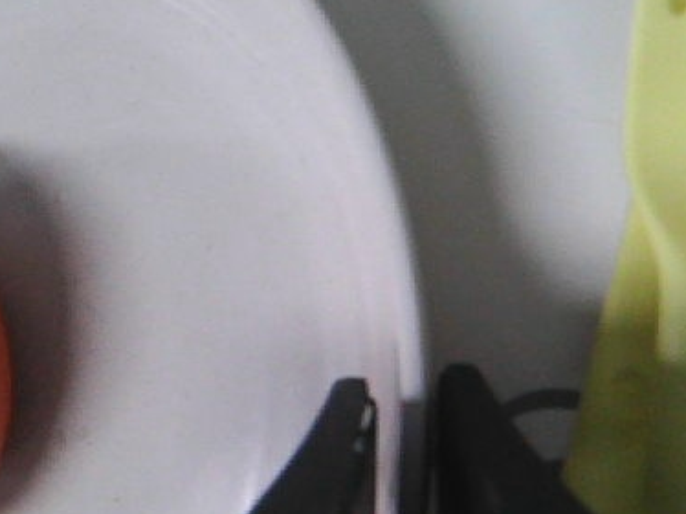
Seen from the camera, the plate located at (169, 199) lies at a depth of 16 cm.
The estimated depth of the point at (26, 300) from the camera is 17 cm.
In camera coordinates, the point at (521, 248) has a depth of 13 cm.
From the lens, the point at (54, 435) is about 17 cm away.
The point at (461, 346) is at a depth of 14 cm.
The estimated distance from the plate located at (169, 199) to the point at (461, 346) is 6 cm.
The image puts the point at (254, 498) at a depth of 9 cm.
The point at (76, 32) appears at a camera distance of 17 cm.
